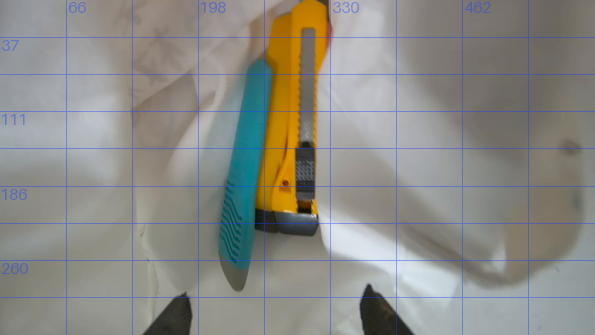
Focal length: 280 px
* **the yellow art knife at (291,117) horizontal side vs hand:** right
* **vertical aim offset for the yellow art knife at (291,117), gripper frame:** up: 1 inch
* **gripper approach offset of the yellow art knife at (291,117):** 5 inches
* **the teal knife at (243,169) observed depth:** 7 inches
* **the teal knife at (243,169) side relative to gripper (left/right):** left
